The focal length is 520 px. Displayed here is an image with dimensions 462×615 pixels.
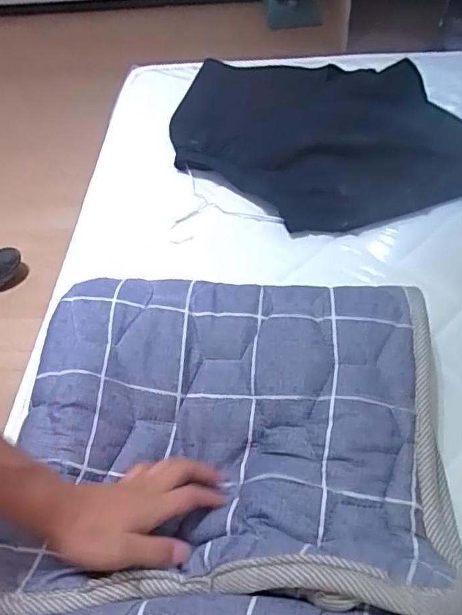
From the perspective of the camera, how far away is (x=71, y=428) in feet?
1.696

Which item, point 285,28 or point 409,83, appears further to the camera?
point 285,28

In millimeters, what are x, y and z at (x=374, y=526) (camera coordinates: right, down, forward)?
(129, 197, 456)

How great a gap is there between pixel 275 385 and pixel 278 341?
0.053 metres

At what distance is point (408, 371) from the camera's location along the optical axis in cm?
52.9

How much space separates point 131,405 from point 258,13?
7.103 ft

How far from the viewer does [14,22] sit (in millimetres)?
2453

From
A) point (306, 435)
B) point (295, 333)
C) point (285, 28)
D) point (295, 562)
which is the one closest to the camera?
point (295, 562)

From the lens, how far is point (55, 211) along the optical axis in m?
1.794

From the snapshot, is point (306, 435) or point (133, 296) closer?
point (306, 435)

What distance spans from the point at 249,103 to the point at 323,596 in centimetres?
85.0

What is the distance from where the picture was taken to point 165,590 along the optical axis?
0.419 meters

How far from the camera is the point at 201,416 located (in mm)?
545

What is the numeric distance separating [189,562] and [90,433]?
165mm

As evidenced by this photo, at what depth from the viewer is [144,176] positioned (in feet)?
4.100

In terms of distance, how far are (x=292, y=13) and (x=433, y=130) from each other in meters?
1.570

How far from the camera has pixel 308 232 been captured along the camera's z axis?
77.1 centimetres

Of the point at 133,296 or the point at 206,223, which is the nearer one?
the point at 133,296

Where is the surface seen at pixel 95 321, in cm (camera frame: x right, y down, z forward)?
(-15.3, 1.6, 57.8)

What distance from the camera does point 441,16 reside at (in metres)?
2.082

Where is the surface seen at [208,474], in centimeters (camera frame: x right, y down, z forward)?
(-2.2, 16.5, 49.9)

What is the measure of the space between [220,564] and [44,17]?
8.860ft

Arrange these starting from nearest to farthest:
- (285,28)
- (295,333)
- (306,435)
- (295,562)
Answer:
(295,562), (306,435), (295,333), (285,28)
